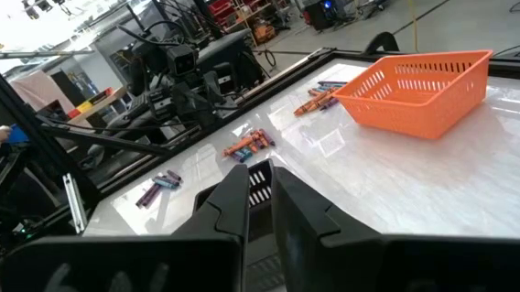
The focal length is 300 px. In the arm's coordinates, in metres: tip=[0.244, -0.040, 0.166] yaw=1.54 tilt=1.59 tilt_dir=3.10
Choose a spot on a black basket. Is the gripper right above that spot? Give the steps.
Black basket: at (264, 276)
Where the gripper would land: below the image
Offset right in the image ≈ -0.066 m
Offset up in the image ≈ 0.119 m
Image right, in the arm's axes = (cos(yaw), sin(yaw)) = (cos(1.54), sin(1.54)) = (0.031, 1.000)
Image up, in the arm's axes = (-sin(yaw), cos(yaw)) = (-1.000, 0.031)
Move = offset right × image right + offset up × image up = -0.066 × (0.031, 1.000) + 0.119 × (-1.000, 0.031) = (-0.121, -0.062) m
Goal = tip + move = (0.244, -0.040) + (-0.121, -0.062) = (0.123, -0.102) m
Length of the move = √((-0.121)² + (-0.062)²) = 0.136 m
Lined up (within 0.02 m)? 0.136 ≥ 0.02, so no
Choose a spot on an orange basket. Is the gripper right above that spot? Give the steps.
Orange basket: at (417, 91)
Where the gripper would land: below the image
Offset right in the image ≈ 0.201 m
Offset up in the image ≈ 0.306 m
Image right, in the arm's axes = (cos(yaw), sin(yaw)) = (cos(1.54), sin(1.54)) = (0.031, 1.000)
Image up, in the arm's axes = (-sin(yaw), cos(yaw)) = (-1.000, 0.031)
Move = offset right × image right + offset up × image up = 0.201 × (0.031, 1.000) + 0.306 × (-1.000, 0.031) = (-0.300, 0.210) m
Goal = tip + move = (0.244, -0.040) + (-0.300, 0.210) = (-0.056, 0.170) m
Length of the move = √((-0.300)² + 0.210²) = 0.366 m
Lined up (within 0.02 m)? 0.366 ≥ 0.02, so no
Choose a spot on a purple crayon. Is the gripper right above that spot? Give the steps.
Purple crayon: at (266, 135)
Where the gripper would land: below the image
Offset right in the image ≈ -0.020 m
Offset up in the image ≈ 0.407 m
Image right, in the arm's axes = (cos(yaw), sin(yaw)) = (cos(1.54), sin(1.54)) = (0.031, 1.000)
Image up, in the arm's axes = (-sin(yaw), cos(yaw)) = (-1.000, 0.031)
Move = offset right × image right + offset up × image up = -0.020 × (0.031, 1.000) + 0.407 × (-1.000, 0.031) = (-0.408, -0.007) m
Goal = tip + move = (0.244, -0.040) + (-0.408, -0.007) = (-0.164, -0.047) m
Length of the move = √((-0.408)² + (-0.007)²) = 0.408 m
Lined up (within 0.02 m)? 0.408 ≥ 0.02, so no
